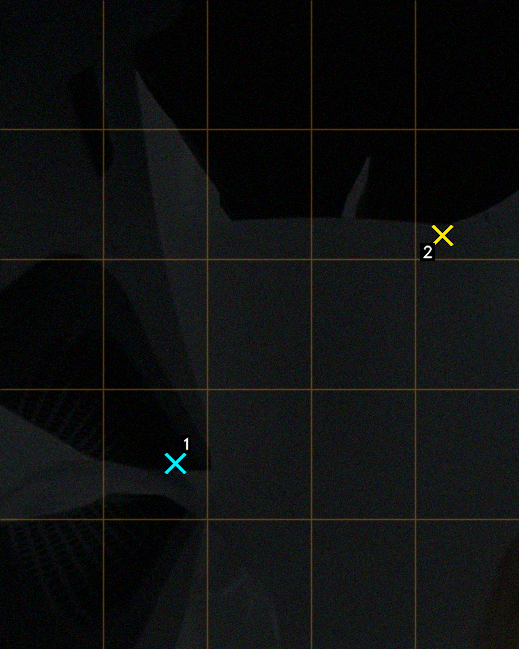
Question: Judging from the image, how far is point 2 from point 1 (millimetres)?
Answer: 193

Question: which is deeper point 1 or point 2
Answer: point 2

